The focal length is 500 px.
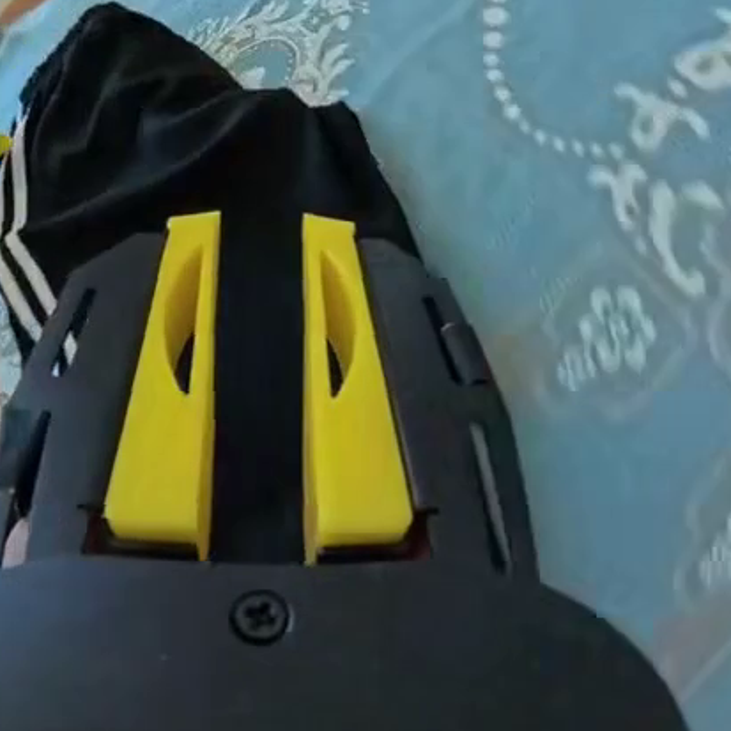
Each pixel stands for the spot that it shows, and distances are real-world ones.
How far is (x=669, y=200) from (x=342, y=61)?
269 mm

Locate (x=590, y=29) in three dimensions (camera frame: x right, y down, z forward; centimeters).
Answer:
(17.5, -22.2, 28.6)

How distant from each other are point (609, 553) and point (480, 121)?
26.6 centimetres

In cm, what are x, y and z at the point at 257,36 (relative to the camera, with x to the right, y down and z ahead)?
(-9.4, -31.0, 39.2)

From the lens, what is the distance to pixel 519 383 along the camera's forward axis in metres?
0.267

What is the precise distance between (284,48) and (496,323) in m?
0.311

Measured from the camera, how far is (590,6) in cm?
28.7

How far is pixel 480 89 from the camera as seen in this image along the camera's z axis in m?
0.307

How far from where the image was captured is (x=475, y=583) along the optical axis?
5.9 cm

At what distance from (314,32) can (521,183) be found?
0.244 meters

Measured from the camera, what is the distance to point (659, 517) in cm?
23.0

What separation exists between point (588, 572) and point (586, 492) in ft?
0.131

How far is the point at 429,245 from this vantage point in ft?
0.982

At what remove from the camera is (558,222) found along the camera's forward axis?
0.275 meters

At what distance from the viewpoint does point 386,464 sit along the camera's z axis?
0.076 metres

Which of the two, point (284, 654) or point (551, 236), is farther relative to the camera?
point (551, 236)

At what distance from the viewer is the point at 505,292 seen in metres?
0.279

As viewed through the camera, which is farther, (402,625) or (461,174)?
(461,174)

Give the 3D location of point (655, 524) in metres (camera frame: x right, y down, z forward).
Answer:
(0.145, 0.085, 0.230)

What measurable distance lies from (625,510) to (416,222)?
0.203 m

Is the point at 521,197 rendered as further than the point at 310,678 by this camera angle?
Yes
